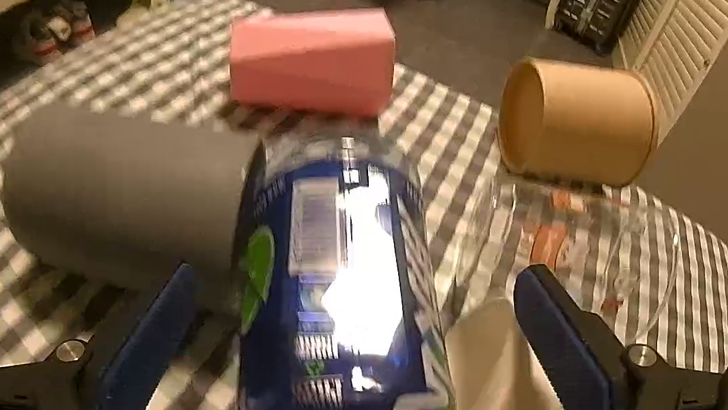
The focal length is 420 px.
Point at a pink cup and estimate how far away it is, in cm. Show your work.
Location: (309, 61)
Opposite edges: (229, 64), (395, 64)
Apparent span = 395 - 229 = 166 px
Real span ~ 9.6 cm
Distance = focal length * real span / apparent span = 420 * 9.6 / 166 = 24.3 cm
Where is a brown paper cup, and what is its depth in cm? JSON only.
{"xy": [575, 119], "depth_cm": 22.4}
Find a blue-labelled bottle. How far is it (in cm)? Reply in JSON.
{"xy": [341, 290], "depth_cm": 11.4}
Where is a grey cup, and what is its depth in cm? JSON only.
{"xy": [119, 194], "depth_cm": 12.5}
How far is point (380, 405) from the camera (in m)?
0.09
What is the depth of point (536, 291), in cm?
9.3
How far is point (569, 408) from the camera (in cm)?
6.8
